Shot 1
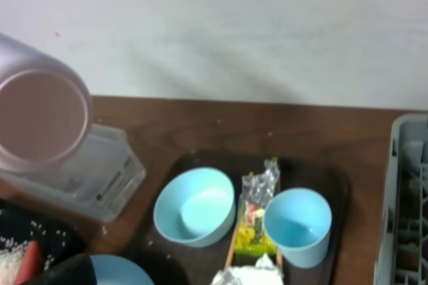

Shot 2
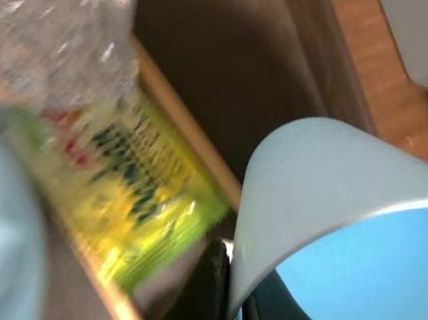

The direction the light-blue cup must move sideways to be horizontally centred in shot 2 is left.
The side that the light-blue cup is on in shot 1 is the right.
